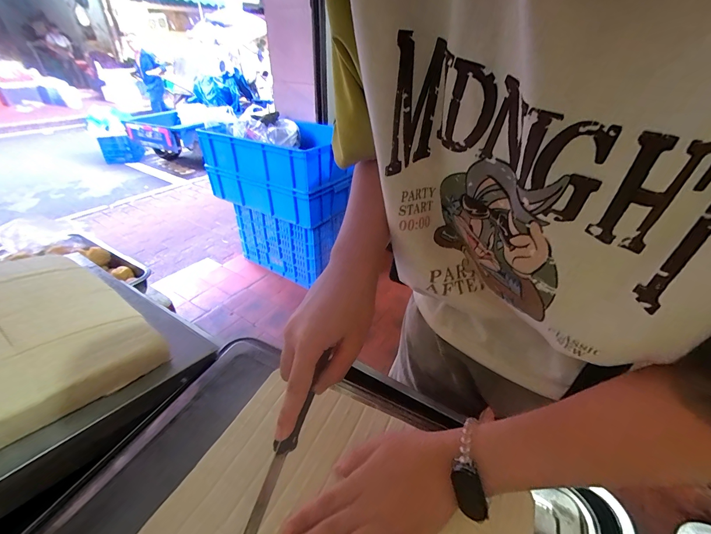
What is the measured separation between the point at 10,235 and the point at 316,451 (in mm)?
941

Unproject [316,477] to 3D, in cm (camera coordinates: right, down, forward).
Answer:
(-3.8, 20.5, 31.7)

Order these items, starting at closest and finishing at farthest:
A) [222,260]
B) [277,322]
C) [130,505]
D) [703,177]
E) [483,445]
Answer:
[703,177]
[483,445]
[130,505]
[277,322]
[222,260]

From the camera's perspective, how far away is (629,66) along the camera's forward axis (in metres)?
0.140

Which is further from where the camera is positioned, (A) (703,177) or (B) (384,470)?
(B) (384,470)

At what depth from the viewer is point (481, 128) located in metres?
0.209

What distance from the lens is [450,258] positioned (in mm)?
334

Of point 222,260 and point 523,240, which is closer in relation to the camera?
point 523,240

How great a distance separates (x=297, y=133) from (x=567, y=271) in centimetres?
168.5

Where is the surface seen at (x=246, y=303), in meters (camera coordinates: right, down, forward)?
(-0.551, 0.184, 1.641)

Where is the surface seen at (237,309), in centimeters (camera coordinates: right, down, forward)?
(-57.9, 21.0, 159.7)

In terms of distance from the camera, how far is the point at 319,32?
1.511 meters

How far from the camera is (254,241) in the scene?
6.263ft

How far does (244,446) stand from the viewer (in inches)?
13.45

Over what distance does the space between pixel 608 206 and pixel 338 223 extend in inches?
58.28

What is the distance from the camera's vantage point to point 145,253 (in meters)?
2.419

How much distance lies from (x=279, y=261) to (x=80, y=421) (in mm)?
1447

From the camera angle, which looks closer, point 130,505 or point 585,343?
point 585,343

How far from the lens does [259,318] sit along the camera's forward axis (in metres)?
1.573

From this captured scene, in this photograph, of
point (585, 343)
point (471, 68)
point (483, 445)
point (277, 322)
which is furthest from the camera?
point (277, 322)

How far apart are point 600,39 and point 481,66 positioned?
0.204 ft

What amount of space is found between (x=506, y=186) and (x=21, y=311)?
0.566 metres

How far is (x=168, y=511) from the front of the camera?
0.293 metres
